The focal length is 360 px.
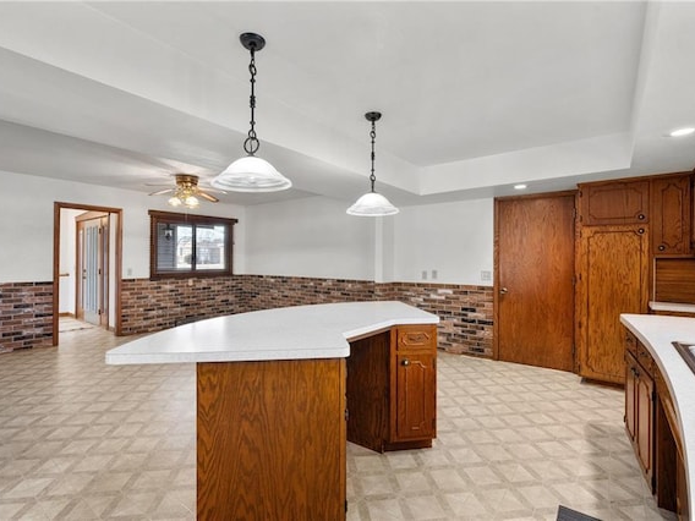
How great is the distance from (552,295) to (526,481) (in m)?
2.71

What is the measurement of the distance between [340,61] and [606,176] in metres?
2.95

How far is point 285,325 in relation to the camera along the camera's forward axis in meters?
2.17

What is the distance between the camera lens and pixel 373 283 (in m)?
5.46

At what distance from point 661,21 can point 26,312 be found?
6.86 metres

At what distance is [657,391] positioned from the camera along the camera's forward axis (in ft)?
5.88

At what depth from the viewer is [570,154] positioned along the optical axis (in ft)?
11.4

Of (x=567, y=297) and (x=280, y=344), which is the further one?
(x=567, y=297)

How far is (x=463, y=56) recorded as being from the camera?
81.4 inches

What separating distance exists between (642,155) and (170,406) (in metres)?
4.47

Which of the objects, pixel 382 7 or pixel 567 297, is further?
pixel 567 297

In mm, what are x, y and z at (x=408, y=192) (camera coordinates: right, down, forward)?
(727, -815, 4307)

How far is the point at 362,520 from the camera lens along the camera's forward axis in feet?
6.00

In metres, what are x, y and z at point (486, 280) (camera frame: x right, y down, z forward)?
(1.82, 0.26, 4.69)

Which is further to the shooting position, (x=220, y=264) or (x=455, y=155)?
(x=220, y=264)

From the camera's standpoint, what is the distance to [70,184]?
5334 millimetres

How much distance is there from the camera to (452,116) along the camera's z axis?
116 inches

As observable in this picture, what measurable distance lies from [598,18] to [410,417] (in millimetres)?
2441

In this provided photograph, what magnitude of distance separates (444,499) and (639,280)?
9.92 feet

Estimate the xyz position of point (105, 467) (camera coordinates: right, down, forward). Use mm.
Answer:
(-1518, 1304, 2247)

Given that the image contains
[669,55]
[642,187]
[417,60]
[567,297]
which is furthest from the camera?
[567,297]

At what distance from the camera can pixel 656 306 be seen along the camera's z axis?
10.9ft

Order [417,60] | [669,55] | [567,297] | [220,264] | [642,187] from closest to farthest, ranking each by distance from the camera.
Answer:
[669,55] < [417,60] < [642,187] < [567,297] < [220,264]
